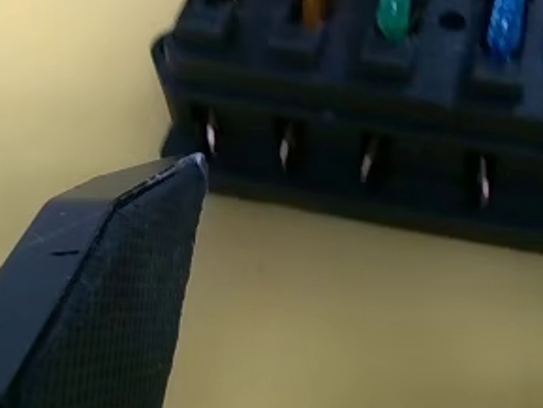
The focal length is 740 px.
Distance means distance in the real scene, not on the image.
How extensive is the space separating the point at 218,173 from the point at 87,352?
0.068 meters

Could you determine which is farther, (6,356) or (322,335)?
(322,335)

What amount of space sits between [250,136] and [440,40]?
0.038 metres

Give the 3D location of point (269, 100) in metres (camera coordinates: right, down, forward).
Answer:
(0.000, -0.017, 0.125)

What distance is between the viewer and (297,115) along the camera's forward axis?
0.407 ft

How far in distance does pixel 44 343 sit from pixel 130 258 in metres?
0.016

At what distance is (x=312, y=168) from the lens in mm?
135

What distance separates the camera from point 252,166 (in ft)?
0.448

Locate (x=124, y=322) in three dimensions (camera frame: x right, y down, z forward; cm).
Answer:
(-1.4, 1.2, 7.9)

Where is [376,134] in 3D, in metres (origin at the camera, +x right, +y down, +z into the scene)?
(0.018, -0.012, 0.124)

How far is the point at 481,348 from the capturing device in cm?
12.0

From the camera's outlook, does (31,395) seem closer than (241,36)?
Yes

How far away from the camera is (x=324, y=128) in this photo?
4.99 inches

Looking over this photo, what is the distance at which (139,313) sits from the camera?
82 mm

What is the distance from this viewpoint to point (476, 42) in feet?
0.388

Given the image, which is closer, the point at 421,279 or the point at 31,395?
the point at 31,395

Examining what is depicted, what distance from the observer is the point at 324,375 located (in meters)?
0.119

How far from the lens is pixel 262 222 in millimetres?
137

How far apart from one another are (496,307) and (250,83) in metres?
0.056

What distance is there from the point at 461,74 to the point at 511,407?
0.052 metres

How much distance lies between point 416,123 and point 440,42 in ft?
0.047
